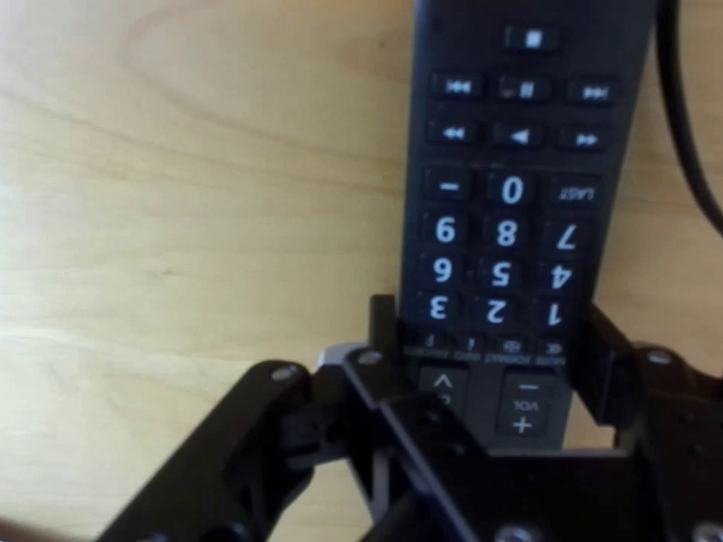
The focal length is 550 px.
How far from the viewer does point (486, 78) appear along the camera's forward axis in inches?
4.62

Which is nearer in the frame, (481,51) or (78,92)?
(481,51)

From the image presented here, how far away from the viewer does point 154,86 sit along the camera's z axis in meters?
0.154

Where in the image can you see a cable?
(694, 173)

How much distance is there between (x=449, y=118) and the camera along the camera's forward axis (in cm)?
12.1

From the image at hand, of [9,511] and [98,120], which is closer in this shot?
[98,120]

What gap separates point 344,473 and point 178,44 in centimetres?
15.5

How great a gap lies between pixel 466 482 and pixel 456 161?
73 mm

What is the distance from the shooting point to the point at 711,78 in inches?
5.44

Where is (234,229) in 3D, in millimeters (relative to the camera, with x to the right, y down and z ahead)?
(-39, -13, 170)

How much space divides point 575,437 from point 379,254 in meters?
0.096

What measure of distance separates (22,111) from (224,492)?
13.4cm

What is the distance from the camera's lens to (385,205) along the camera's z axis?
0.162 metres

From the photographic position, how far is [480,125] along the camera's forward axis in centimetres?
12.1

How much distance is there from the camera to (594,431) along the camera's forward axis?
0.188 metres

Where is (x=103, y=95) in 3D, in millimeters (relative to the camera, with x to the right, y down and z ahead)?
(-72, -49, 157)

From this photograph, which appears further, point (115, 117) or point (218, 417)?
point (115, 117)

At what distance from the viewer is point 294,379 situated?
114mm
